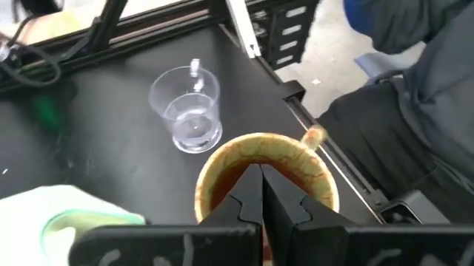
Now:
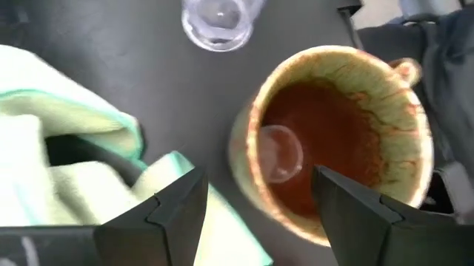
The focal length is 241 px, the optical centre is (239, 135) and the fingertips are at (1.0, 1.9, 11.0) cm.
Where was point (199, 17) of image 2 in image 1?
[181, 135]
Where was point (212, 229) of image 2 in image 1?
out of view
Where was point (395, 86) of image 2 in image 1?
[298, 148]
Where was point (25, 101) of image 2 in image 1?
[67, 218]
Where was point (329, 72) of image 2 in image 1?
[255, 150]
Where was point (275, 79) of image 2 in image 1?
[209, 166]
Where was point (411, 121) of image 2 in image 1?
[318, 168]
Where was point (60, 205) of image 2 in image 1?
out of view
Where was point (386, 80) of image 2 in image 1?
[291, 146]
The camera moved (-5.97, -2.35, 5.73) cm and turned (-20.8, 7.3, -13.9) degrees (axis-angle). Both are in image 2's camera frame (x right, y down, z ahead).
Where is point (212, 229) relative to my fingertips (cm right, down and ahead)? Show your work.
In image 1: out of view, so can't triangulate
Estimated depth: about 20.1 cm
Right of the camera = (x - centre x) * depth / focal length = (212 - 239) * 20.1 / 241 = -2.3 cm
Down from the camera = (y - centre y) * depth / focal length = (229 - 135) * 20.1 / 241 = 7.8 cm
Offset = (right, down, depth) - fingertips = (-2.3, 7.8, 20.1) - (1.0, 1.9, 11.0) = (-3.3, 5.9, 9.1) cm
Would the fingertips close on that exact spot? no
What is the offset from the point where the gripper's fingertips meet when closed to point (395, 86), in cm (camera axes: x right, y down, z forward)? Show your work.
In image 1: (298, 148)
Lens distortion: small
Corrected for the turn = (298, 148) rotated by (20.8, -7.3, 13.9) degrees = (274, 70)
Parallax in x = 274 - 395 = -121 px
Pixels from centre = 274 - 239 = 35 px
Depth = (focal length * move right - pixels from centre * move ahead) / parallax = (241 * (-5.97) - 35 * 5.73) / (-121) = (-1438.77 - 200.55) / (-121) = -1639.32 / (-121) = 13.5 cm
Right of the camera = (x - centre x) * depth / focal length = (395 - 239) * 13.5 / 241 = 8.7 cm
Down from the camera = (y - centre y) * depth / focal length = (86 - 135) * 13.5 / 241 = -2.7 cm
Offset = (right, down, depth) - fingertips = (8.7, -2.7, 13.5) - (1.0, 1.9, 11.0) = (7.7, -4.6, 2.5) cm
Would the fingertips close on that exact spot? no
